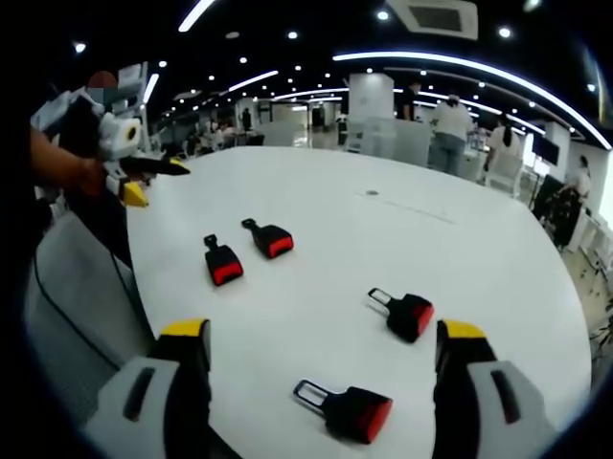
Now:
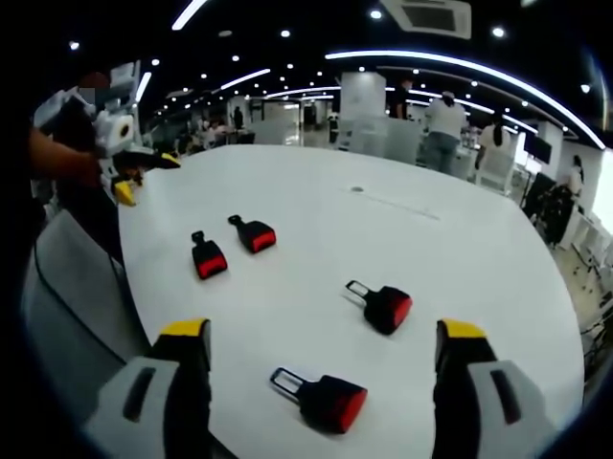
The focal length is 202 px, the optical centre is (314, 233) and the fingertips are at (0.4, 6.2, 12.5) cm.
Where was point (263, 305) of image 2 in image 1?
[283, 314]
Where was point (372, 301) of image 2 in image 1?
[395, 309]
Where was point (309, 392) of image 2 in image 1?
[335, 404]
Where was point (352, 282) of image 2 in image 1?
[374, 290]
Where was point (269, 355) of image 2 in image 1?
[290, 365]
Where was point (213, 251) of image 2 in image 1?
[227, 256]
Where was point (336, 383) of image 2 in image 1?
[362, 395]
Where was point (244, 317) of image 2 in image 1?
[263, 327]
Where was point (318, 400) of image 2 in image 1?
[344, 412]
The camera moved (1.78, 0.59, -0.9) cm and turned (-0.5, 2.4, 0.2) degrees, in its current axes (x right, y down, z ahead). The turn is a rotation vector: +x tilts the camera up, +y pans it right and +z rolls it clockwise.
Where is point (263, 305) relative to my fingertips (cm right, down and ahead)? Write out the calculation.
Same point in image 1: (283, 314)
Lens distortion: too large to triangulate
Depth by eye ≈ 24.6 cm
Right of the camera ≈ -6.6 cm
Down from the camera ≈ 9.3 cm
From the fingertips = (right, down, depth) − fingertips = (-6.6, 9.3, 24.6) − (0.4, 6.2, 12.5) = (-7.0, 3.1, 12.1) cm
Would closing now pinch that exact spot? no
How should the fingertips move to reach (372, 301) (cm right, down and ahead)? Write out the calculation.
Same point in image 1: (395, 309)
Lens distortion: too large to triangulate
Depth by eye ≈ 22.4 cm
Right of the camera ≈ 6.8 cm
Down from the camera ≈ 8.1 cm
From the fingertips = (right, down, depth) − fingertips = (6.8, 8.1, 22.4) − (0.4, 6.2, 12.5) = (6.4, 1.9, 9.9) cm
Would closing now pinch that exact spot? no
